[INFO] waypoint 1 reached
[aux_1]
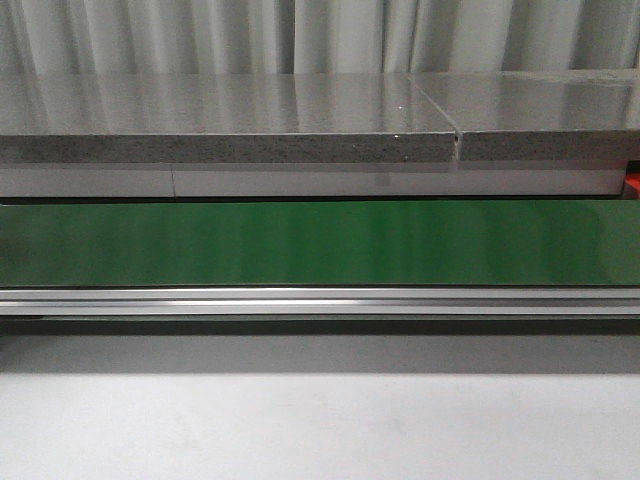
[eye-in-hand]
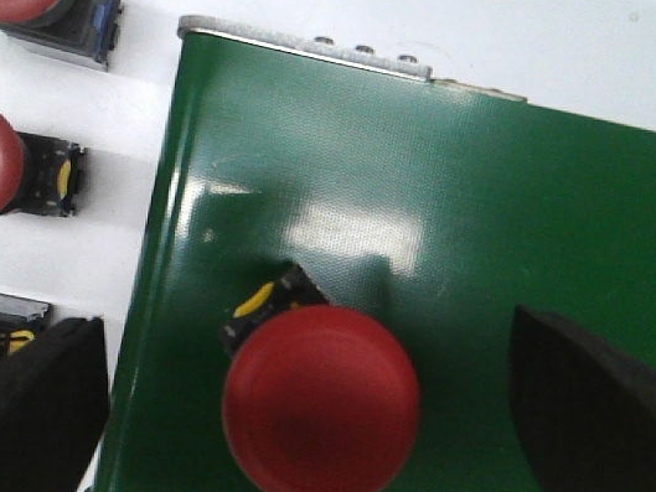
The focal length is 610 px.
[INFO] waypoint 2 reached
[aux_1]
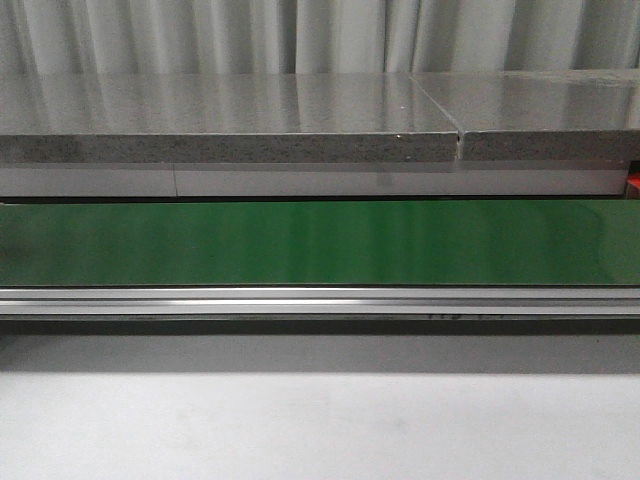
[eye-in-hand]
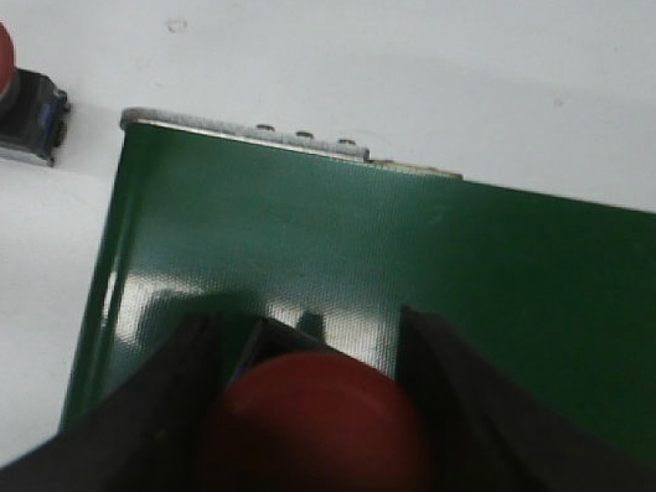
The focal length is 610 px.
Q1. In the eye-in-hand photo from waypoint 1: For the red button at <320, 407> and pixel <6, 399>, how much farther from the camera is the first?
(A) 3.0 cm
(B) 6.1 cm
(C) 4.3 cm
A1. (C)

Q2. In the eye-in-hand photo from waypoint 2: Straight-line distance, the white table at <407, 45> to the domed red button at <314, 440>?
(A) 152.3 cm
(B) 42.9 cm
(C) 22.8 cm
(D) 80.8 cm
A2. (C)

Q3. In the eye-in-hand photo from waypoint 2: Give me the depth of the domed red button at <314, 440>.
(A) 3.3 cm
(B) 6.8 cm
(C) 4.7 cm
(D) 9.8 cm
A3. (D)

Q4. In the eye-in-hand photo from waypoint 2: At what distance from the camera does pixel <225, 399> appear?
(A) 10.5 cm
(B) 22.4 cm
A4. (A)

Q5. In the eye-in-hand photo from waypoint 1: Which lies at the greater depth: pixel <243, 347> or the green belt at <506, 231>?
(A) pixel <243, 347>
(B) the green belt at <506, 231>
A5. (B)

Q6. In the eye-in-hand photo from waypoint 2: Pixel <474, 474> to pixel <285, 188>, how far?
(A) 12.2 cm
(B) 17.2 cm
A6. (A)

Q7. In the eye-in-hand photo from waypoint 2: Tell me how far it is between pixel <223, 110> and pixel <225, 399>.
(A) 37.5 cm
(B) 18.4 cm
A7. (B)

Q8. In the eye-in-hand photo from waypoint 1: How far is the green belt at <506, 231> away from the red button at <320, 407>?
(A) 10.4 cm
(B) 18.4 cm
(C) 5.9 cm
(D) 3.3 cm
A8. (A)

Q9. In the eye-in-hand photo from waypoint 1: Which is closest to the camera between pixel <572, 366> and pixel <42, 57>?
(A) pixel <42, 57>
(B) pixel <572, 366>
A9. (B)

